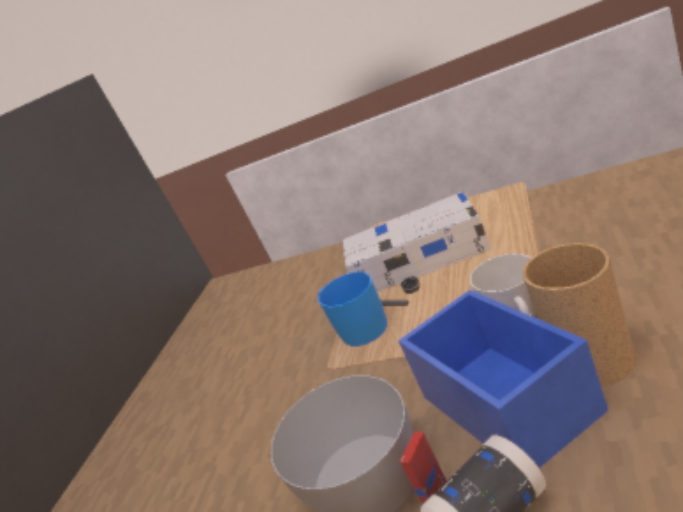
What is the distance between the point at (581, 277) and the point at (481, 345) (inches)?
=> 6.2 in
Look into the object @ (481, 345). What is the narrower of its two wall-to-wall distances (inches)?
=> 4.0 in
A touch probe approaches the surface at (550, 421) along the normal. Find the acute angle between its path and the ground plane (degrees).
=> 0 degrees
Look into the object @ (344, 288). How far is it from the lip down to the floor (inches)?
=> 3.3 in
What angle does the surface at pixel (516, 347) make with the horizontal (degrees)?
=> 90 degrees
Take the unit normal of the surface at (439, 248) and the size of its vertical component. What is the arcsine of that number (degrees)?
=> 0 degrees
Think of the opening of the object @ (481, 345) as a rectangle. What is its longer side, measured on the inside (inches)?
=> 6.4 in
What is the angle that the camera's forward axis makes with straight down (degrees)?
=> 65 degrees
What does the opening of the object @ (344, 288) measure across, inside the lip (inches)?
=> 3.5 in
